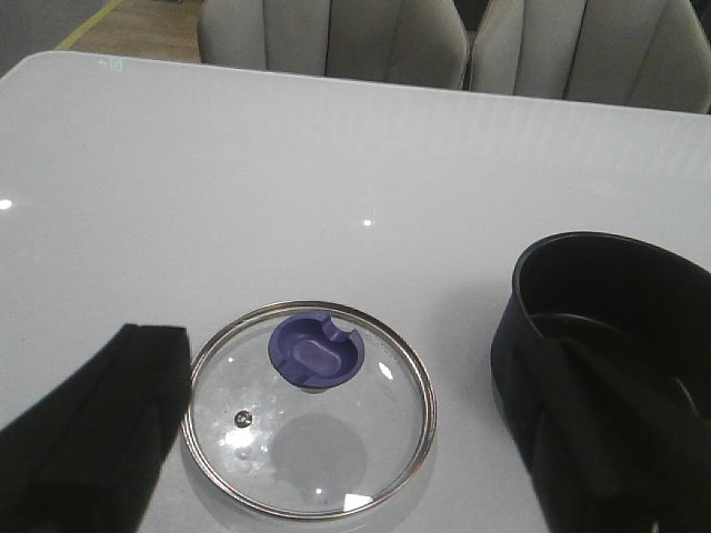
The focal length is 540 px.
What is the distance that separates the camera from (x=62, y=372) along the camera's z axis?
381 millimetres

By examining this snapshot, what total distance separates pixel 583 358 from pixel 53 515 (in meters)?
0.080

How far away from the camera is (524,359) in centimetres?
9.6

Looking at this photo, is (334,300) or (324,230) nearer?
(334,300)

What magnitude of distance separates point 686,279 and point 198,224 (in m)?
0.415

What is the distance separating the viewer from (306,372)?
33.4 centimetres

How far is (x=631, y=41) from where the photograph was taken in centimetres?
108.9

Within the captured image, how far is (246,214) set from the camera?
0.544 meters

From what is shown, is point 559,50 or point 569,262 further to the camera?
point 559,50

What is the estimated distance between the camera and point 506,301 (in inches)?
19.14

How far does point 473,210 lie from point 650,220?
0.686 feet

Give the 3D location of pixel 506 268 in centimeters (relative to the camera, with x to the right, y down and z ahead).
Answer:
(14.4, 2.5, 52.5)

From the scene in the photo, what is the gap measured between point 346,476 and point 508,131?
0.562 m

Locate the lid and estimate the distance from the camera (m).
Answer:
(312,404), 0.381 m

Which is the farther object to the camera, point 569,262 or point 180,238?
point 180,238

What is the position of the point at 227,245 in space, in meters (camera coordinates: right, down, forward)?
(-0.119, 0.004, 0.503)

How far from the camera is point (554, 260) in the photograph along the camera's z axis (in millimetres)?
437

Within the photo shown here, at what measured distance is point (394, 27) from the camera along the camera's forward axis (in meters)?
1.048
